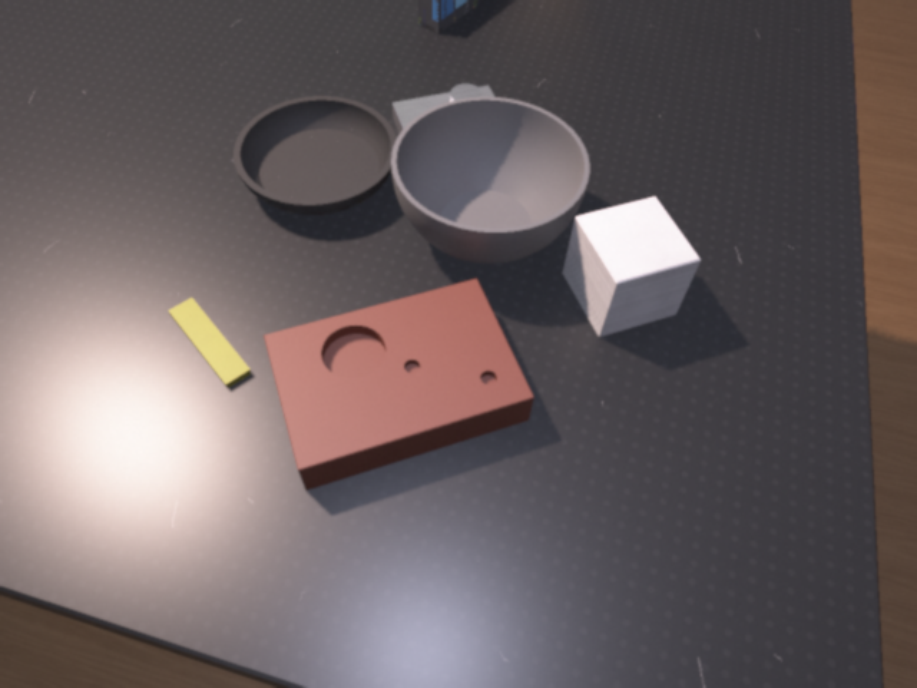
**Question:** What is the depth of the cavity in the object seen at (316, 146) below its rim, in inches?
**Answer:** 0.8

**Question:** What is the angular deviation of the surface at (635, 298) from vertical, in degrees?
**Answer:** 0

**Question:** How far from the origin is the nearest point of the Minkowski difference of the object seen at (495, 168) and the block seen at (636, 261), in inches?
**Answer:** 0.2

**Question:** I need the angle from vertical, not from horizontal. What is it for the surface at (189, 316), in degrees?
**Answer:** 90

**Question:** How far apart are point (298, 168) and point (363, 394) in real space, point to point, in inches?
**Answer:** 9.0

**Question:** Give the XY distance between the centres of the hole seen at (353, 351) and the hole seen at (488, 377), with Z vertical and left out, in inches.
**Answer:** 3.3

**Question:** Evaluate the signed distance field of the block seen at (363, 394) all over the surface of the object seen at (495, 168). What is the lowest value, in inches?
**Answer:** 0.6

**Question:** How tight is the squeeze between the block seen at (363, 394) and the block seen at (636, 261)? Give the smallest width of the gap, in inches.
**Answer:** 2.7

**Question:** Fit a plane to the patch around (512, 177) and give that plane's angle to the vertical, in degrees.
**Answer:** 45

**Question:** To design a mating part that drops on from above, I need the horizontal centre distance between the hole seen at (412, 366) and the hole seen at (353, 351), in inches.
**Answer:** 1.5

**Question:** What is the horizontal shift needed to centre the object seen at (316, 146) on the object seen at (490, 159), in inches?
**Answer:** 5.5

